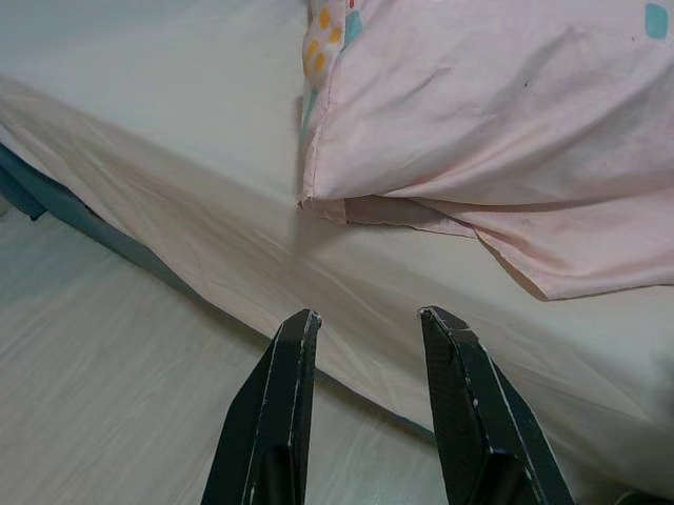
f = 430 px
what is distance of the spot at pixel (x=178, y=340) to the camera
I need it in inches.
30.9 in
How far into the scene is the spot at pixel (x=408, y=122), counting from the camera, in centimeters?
26.4 cm
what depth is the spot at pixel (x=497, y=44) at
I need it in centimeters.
26.3 cm
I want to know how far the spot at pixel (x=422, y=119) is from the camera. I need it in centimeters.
26.5 cm
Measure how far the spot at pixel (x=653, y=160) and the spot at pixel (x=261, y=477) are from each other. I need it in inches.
13.8 in
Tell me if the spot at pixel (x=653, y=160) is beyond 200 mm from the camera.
Yep
